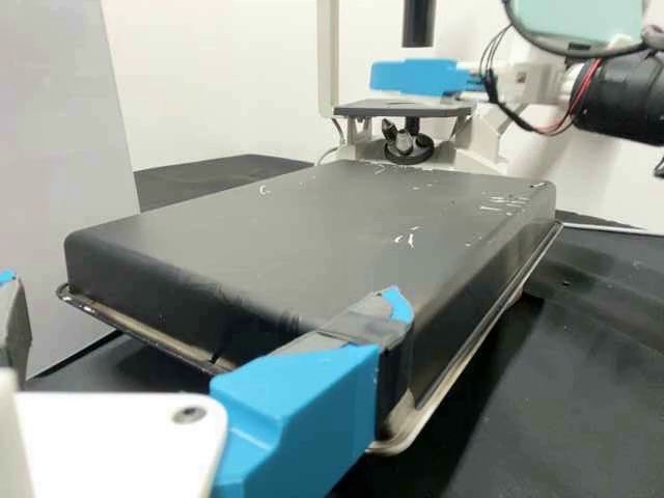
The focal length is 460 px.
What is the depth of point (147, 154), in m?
1.011
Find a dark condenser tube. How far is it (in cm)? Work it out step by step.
Position in the image: (422, 36)
Endpoints: (403, 23), (434, 23)
Apparent size = 434 − 403 = 31 px
Real size ≈ 3.6 cm
Distance = focal length × real size / apparent size = 460 × 3.6 / 31 = 53.4 cm
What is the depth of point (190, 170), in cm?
98.8
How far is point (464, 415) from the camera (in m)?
0.305
